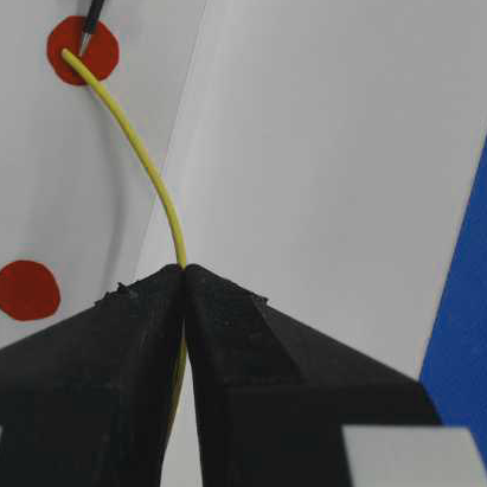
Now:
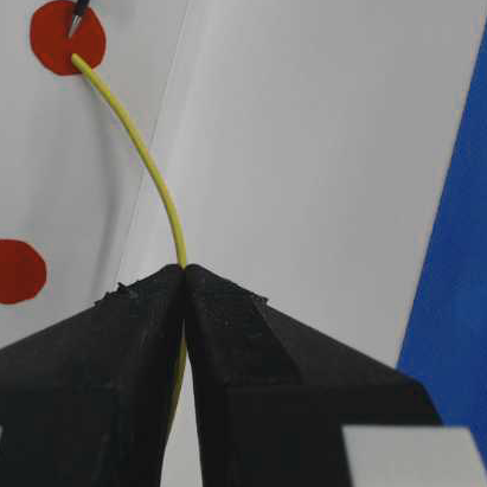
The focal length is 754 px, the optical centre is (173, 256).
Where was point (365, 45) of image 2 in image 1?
out of view
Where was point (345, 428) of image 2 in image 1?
on the gripper
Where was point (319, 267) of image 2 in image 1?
[391, 72]
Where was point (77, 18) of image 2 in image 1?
moved
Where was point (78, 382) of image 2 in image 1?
on the gripper
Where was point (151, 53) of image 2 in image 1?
out of view
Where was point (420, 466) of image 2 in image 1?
on the gripper
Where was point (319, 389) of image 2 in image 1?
on the gripper
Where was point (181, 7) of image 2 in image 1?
out of view
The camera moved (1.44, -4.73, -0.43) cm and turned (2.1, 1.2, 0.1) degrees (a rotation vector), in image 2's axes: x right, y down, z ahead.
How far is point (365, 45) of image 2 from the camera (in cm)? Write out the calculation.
Match in image 1: out of view, so can't triangulate
Depth by eye: about 21.5 cm
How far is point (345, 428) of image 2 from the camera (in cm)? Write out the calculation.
Match in image 1: it moves with the camera, so can't triangulate
Depth by eye: about 7.1 cm
